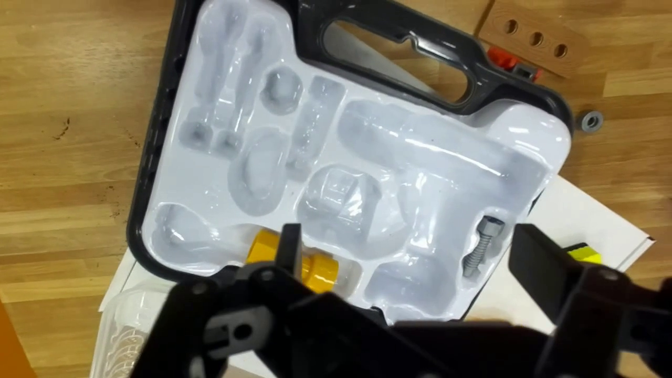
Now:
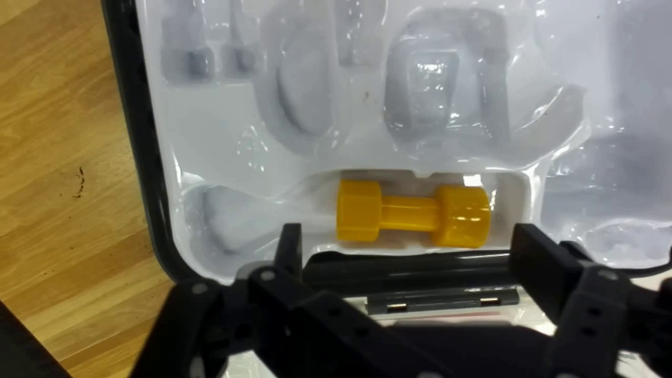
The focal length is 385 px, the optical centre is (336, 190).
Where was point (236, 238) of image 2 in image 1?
[180, 237]
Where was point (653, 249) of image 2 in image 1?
hidden
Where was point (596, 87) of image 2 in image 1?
[428, 227]
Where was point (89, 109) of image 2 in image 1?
[96, 80]
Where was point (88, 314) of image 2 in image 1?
[25, 228]
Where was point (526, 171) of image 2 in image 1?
[363, 265]
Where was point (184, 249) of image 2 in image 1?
[146, 234]
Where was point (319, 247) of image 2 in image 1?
[233, 261]
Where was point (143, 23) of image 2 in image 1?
[178, 103]
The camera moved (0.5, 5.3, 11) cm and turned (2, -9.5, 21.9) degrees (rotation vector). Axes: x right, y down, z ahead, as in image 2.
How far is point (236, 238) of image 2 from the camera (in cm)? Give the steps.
Match in image 1: (180, 237)
Lens distortion: small
Corrected for the turn = (180, 237) rotated by (-2, 9.5, -21.9) degrees = (278, 289)
Shift in y = 289 - 238 = 51 px
Pixels from centre = 289 - 190 = 99 px
Depth = (focal length * move down - pixels from centre * move ahead) / shift = (385 * 5.3 - 99 * 11) / 51 = (2040.5 - 1089) / 51 = 951.5 / 51 = 18.7 cm
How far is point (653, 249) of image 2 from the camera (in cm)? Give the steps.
Match in image 1: hidden, so can't triangulate
Depth ~ 19.8 cm
